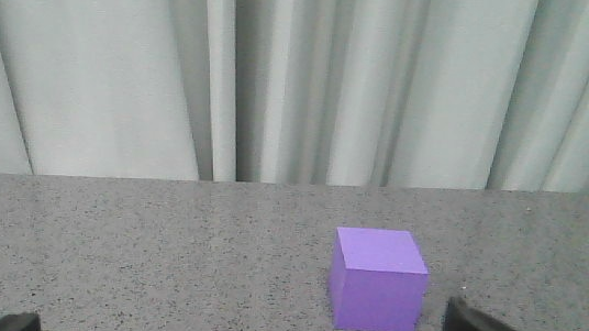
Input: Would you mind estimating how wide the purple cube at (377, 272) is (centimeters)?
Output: 7.8 cm
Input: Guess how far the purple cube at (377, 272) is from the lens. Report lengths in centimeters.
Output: 39.7 cm
